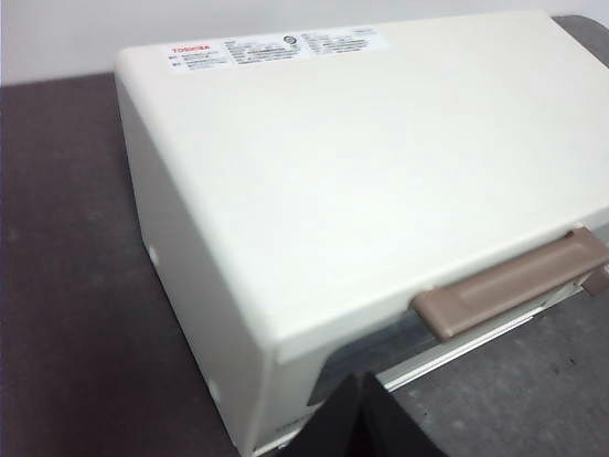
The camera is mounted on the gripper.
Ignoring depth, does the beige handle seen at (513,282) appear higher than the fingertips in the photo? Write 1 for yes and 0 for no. 1.
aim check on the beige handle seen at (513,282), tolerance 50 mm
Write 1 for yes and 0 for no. 0
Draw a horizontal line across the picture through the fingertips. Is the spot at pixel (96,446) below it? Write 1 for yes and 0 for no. 1.
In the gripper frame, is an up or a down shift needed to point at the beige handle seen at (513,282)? Down.
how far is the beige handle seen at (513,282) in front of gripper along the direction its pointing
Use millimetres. 144 mm.
